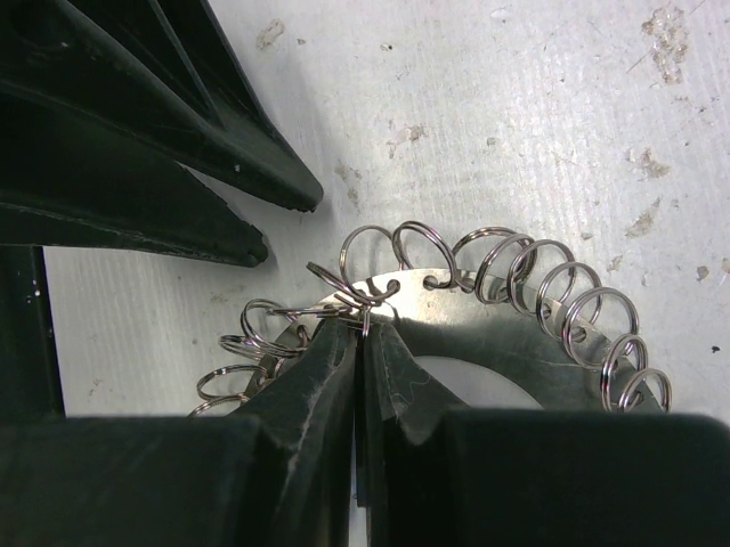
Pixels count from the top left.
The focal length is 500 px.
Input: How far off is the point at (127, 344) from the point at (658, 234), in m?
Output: approximately 0.181 m
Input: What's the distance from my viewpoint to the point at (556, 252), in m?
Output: approximately 0.145 m
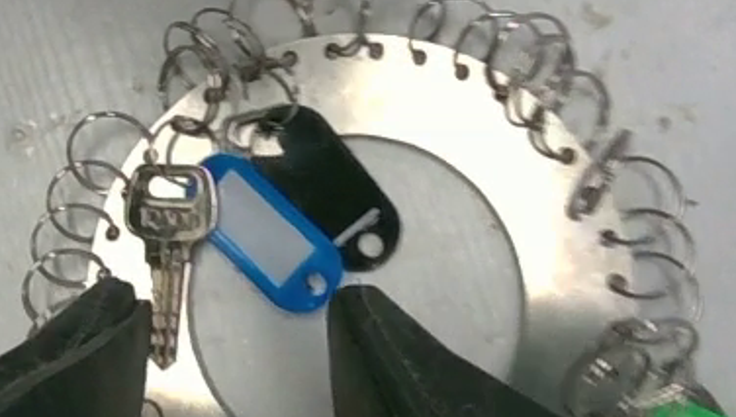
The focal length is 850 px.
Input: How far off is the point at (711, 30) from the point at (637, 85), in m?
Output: approximately 0.024 m
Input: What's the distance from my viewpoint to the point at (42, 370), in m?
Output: approximately 0.095 m
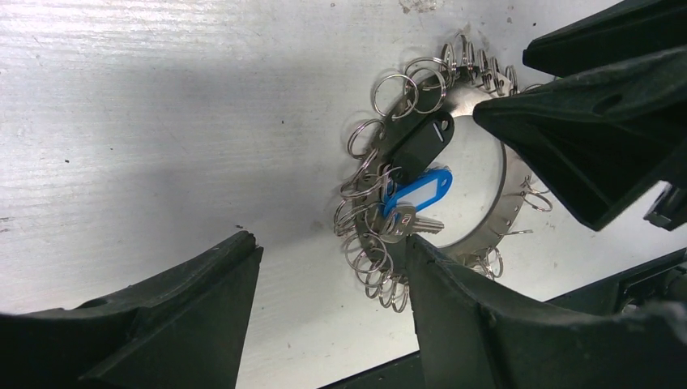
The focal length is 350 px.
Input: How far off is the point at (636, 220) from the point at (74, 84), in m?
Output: approximately 0.452 m
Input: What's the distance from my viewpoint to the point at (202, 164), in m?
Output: approximately 0.151 m
